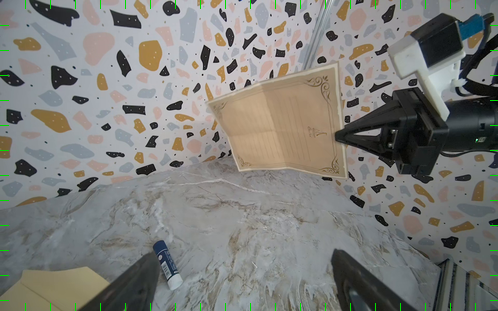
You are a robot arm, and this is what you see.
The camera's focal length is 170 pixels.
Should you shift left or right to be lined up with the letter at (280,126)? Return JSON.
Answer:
{"estimate": "right"}
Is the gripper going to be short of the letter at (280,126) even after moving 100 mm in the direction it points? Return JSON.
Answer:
{"estimate": true}
